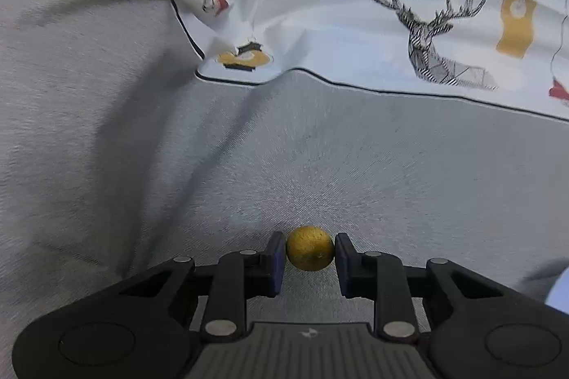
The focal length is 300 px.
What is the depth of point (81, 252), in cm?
10.7
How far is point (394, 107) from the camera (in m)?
0.296
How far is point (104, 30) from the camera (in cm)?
13.3
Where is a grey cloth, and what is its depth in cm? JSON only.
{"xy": [128, 163], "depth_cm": 17.0}
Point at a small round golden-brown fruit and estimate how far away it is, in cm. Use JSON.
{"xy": [310, 246], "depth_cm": 14.2}
